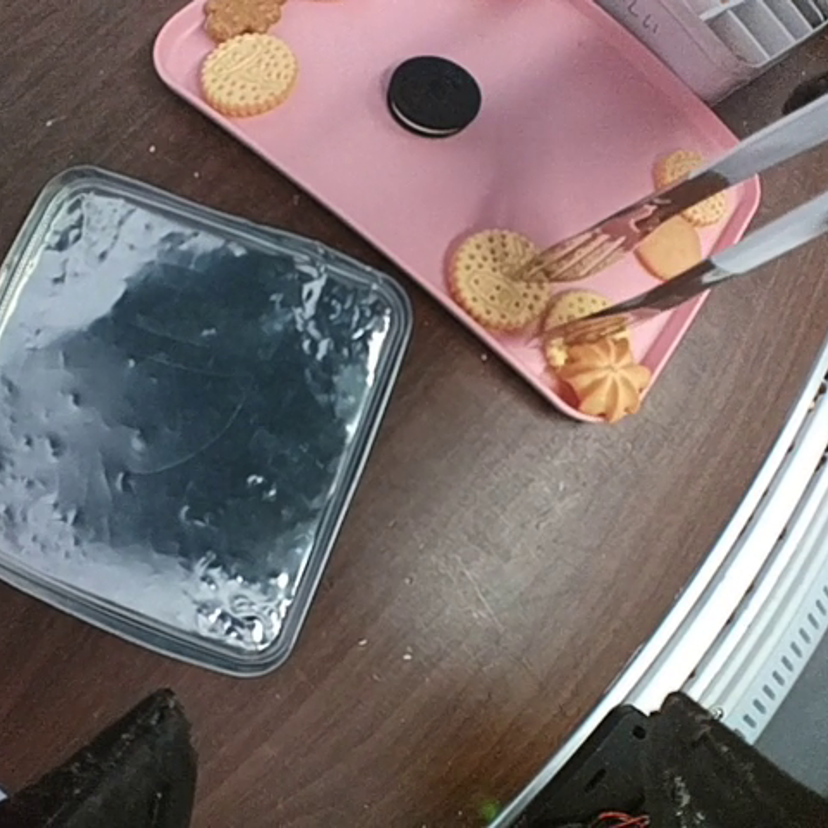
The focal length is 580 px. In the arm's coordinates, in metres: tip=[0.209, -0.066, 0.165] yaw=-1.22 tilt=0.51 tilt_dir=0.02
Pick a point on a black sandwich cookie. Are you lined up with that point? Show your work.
Black sandwich cookie: at (435, 99)
Spot straight below the gripper: (353, 572)
Gap right in the image ≈ 0.033 m
Gap up in the image ≈ 0.223 m
Image right, in the arm's axes = (cos(yaw), sin(yaw)) = (cos(-1.22), sin(-1.22)) = (0.344, -0.939)
Image up, in the arm's axes = (-sin(yaw), cos(yaw)) = (0.939, 0.344)
Move = gap right × image right + gap up × image up = 0.033 × (0.344, -0.939) + 0.223 × (0.939, 0.344) = (0.221, 0.046) m
Goal = tip + move = (0.209, -0.066) + (0.221, 0.046) = (0.430, -0.020) m
Distance to move = √(0.221² + 0.046²) = 0.226 m
Lined up (within 0.02 m)? 0.226 ≥ 0.02, so no
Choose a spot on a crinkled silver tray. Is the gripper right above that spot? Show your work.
Crinkled silver tray: at (178, 371)
Spot straight below the gripper: (353, 572)
Gap right in the image ≈ -0.078 m
Gap up in the image ≈ 0.086 m
Image right, in the arm's axes = (cos(yaw), sin(yaw)) = (cos(-1.22), sin(-1.22)) = (0.344, -0.939)
Image up, in the arm's axes = (-sin(yaw), cos(yaw)) = (0.939, 0.344)
Move = gap right × image right + gap up × image up = -0.078 × (0.344, -0.939) + 0.086 × (0.939, 0.344) = (0.054, 0.103) m
Goal = tip + move = (0.209, -0.066) + (0.054, 0.103) = (0.263, 0.037) m
Distance to move = √(0.054² + 0.103²) = 0.116 m
Lined up (within 0.02 m)? 0.116 ≥ 0.02, so no
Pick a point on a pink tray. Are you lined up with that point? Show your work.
Pink tray: at (577, 121)
Spot straight below the gripper: (353, 572)
Gap right in the image ≈ 0.114 m
Gap up in the image ≈ 0.233 m
Image right, in the arm's axes = (cos(yaw), sin(yaw)) = (cos(-1.22), sin(-1.22)) = (0.344, -0.939)
Image up, in the arm's axes = (-sin(yaw), cos(yaw)) = (0.939, 0.344)
Move = gap right × image right + gap up × image up = 0.114 × (0.344, -0.939) + 0.233 × (0.939, 0.344) = (0.258, -0.027) m
Goal = tip + move = (0.209, -0.066) + (0.258, -0.027) = (0.467, -0.093) m
Distance to move = √(0.258² + (-0.027)²) = 0.259 m
Lined up (within 0.02 m)? 0.259 ≥ 0.02, so no
